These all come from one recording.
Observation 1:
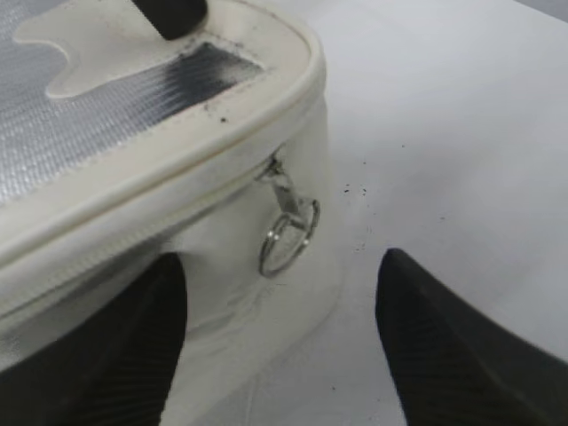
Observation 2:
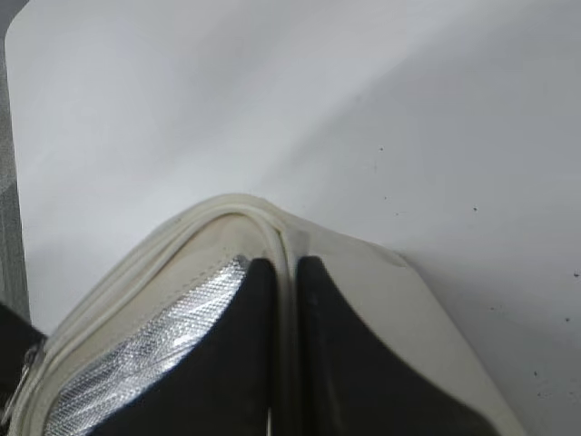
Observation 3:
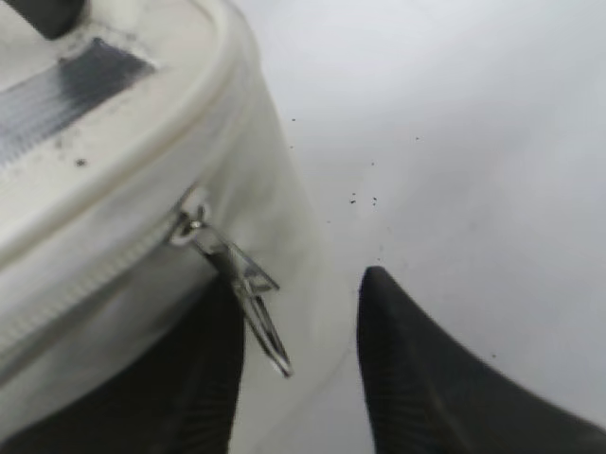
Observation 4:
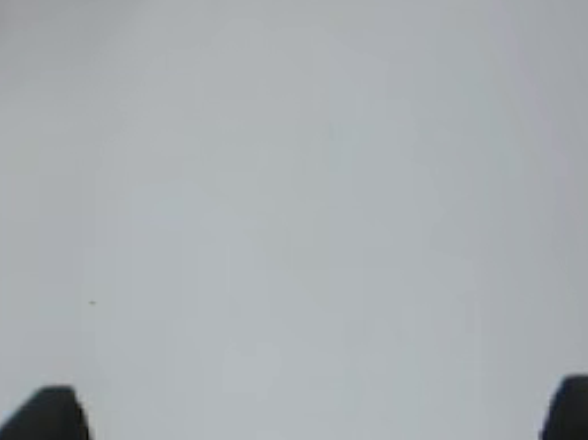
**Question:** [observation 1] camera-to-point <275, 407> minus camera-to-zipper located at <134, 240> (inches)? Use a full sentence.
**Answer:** How much farther point <275, 407> is than the zipper located at <134, 240> from the camera: 4.2 inches.

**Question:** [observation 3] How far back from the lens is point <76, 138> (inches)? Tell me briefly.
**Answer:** The distance between the lens and point <76, 138> is 2.9 inches.

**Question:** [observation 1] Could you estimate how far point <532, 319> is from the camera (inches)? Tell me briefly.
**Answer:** The distance between the lens and point <532, 319> is 8.5 inches.

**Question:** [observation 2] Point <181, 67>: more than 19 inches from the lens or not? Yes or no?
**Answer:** No.

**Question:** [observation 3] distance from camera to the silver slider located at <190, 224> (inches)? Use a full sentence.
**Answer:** From where the picture was taken, the silver slider located at <190, 224> is about 3.3 inches away.

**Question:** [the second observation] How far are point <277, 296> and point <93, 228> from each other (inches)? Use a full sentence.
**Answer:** The direct distance between point <277, 296> and point <93, 228> works out to 13.2 inches.

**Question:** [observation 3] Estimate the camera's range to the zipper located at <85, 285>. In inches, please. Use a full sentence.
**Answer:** The distance from the camera to the zipper located at <85, 285> is 2.8 inches.

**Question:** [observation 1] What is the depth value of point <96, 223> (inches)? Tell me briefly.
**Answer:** The range from the camera to point <96, 223> is 3.8 inches.

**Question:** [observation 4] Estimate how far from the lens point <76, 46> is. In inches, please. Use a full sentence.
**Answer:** The distance from the camera to point <76, 46> comes out to 20.0 inches.

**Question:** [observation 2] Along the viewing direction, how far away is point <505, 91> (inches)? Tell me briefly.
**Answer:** The z-distance from the camera to point <505, 91> is 9.3 inches.

